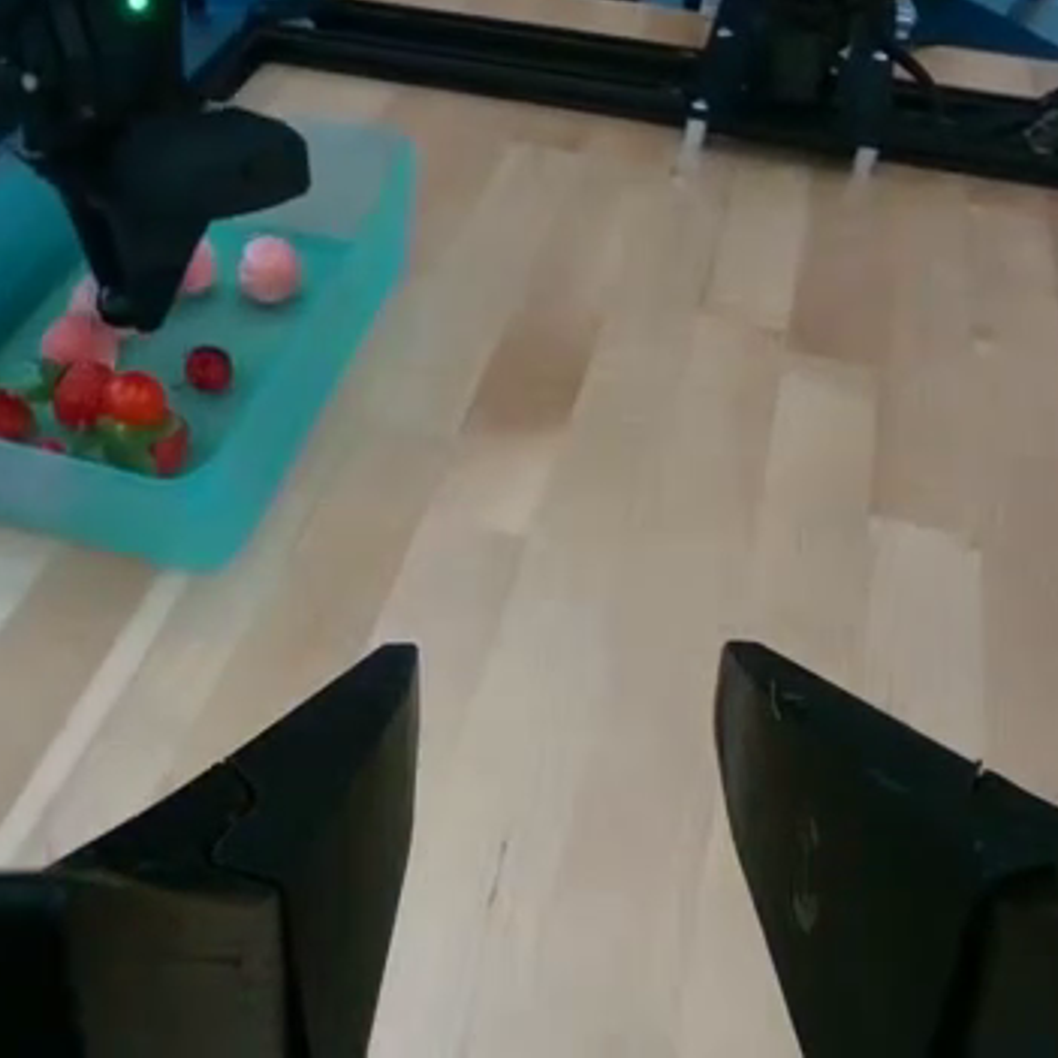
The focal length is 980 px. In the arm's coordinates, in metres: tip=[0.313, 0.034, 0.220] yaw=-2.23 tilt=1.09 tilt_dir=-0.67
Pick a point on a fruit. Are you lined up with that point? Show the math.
Fruit: at (212, 369)
Where the gripper would land if it went straight down: below the picture
Error right in the picture ≈ -0.135 m
Error up in the picture ≈ 0.304 m
Picture right, in the arm's axes = (cos(yaw), sin(yaw)) = (cos(-2.23), sin(-2.23)) = (-0.612, -0.790)
Picture up, in the arm's axes = (-sin(yaw), cos(yaw)) = (0.790, -0.612)
Move = error right × picture right + error up × picture up = -0.135 × (-0.612, -0.790) + 0.304 × (0.790, -0.612) = (0.323, -0.079) m
New position = tip + move = (0.313, 0.034) + (0.323, -0.079) = (0.636, -0.045) m
Distance to move = √(0.323² + (-0.079)²) = 0.333 m
Lined up (within 0.02 m)? 0.333 ≥ 0.02, so no
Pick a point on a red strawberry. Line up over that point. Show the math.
Red strawberry: at (85, 381)
Where the gripper would land if it went straight down: below the picture
Error right in the picture ≈ -0.185 m
Error up in the picture ≈ 0.281 m
Picture right, in the arm's axes = (cos(yaw), sin(yaw)) = (cos(-2.23), sin(-2.23)) = (-0.612, -0.790)
Picture up, in the arm's axes = (-sin(yaw), cos(yaw)) = (0.790, -0.612)
Move = error right × picture right + error up × picture up = -0.185 × (-0.612, -0.790) + 0.281 × (0.790, -0.612) = (0.335, -0.026) m
New position = tip + move = (0.313, 0.034) + (0.335, -0.026) = (0.648, 0.008) m
Distance to move = √(0.335² + (-0.026)²) = 0.336 m
Lined up already (within 0.02 m)? 0.336 ≥ 0.02, so no
